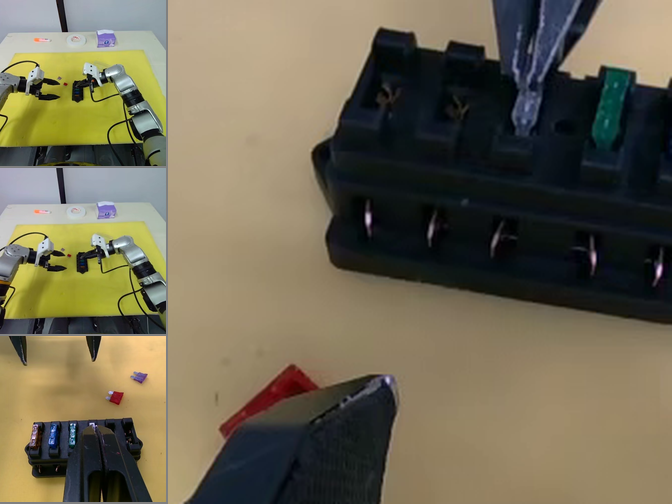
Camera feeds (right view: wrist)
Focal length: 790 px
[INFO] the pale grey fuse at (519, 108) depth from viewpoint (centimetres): 16.4
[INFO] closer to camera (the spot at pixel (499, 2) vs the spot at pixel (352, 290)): spot at pixel (499, 2)
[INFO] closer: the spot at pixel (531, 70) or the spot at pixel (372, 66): spot at pixel (531, 70)
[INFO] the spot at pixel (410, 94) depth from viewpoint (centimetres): 18.0
